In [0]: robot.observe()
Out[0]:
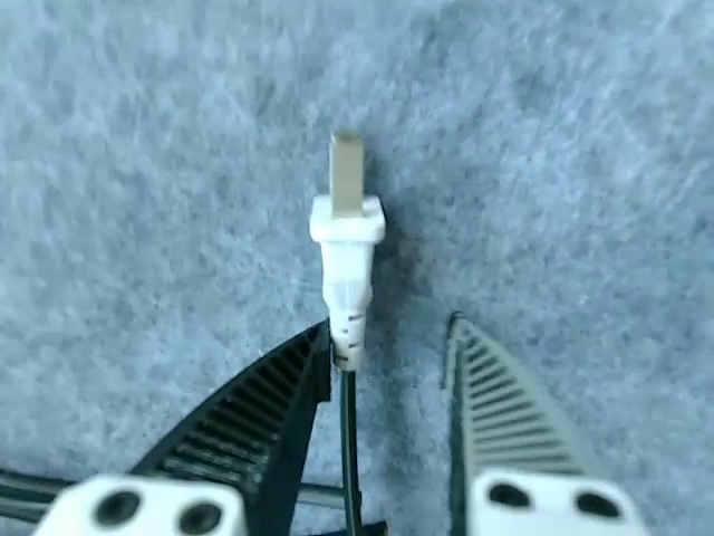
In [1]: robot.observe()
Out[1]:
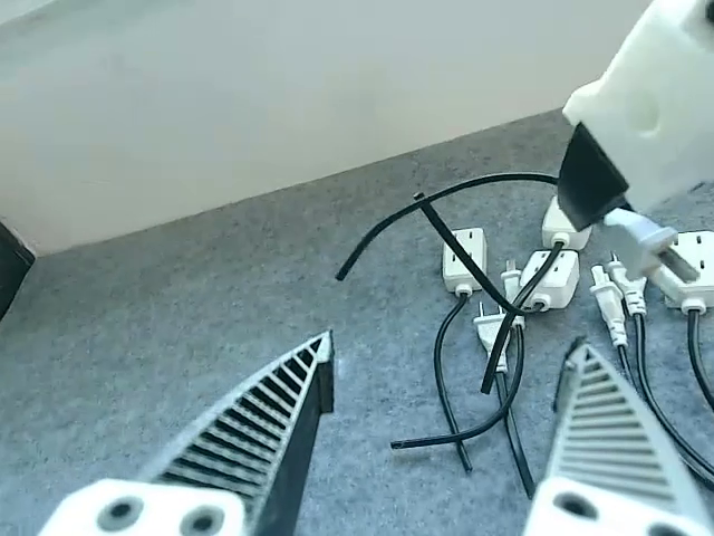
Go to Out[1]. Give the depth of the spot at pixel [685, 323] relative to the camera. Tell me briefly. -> About 27.9 cm from the camera.
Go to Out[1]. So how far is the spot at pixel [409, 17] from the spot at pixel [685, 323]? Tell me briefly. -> The distance is about 31.4 cm.
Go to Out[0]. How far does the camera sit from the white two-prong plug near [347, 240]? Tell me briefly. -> It's 10.6 cm away.
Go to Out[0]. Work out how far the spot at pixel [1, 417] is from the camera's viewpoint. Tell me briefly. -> Looks like 14.7 cm.
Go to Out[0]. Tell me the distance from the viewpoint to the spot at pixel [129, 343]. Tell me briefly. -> The depth is 13.5 cm.
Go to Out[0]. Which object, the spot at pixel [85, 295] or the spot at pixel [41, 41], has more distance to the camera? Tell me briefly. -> It would be the spot at pixel [85, 295].
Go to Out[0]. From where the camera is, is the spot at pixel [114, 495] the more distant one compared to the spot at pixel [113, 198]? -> No.
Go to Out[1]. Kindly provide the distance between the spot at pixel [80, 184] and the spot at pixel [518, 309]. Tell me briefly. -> roughly 47.2 cm
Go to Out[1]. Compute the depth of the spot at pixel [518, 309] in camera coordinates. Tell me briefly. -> Looks like 30.2 cm.
